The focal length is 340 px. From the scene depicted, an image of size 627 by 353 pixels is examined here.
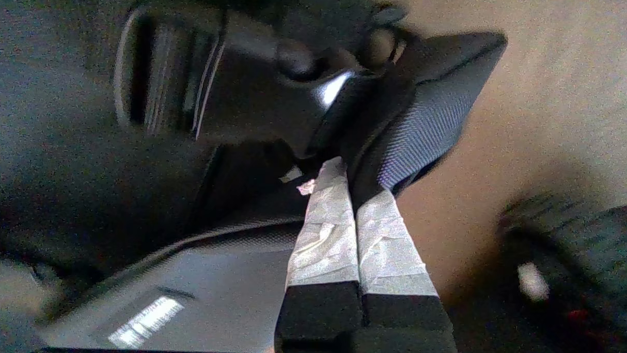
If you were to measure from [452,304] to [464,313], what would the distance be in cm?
1.7

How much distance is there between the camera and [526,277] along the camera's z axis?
348 mm

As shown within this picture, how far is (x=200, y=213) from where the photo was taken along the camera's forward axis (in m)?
0.224

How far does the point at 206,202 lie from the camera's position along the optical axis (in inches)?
8.75

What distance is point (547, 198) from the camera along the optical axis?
0.355 metres

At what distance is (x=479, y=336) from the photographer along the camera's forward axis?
0.371 m

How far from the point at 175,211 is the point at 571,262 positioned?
34.8cm

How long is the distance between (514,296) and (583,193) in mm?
174

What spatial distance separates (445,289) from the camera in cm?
39.4

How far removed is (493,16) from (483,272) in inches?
11.44

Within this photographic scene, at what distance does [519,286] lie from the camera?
0.363 meters

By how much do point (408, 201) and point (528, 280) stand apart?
0.563 ft

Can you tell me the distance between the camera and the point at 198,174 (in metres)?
0.216

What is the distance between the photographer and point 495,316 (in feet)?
1.229

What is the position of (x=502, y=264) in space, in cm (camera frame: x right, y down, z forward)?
(22.8, 10.6, 39.6)

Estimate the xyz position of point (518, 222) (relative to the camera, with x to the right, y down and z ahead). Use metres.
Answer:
(0.217, 0.049, 0.348)

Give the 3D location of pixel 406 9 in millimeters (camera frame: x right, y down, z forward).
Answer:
(60, -108, 216)

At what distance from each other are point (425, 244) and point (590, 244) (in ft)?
0.475
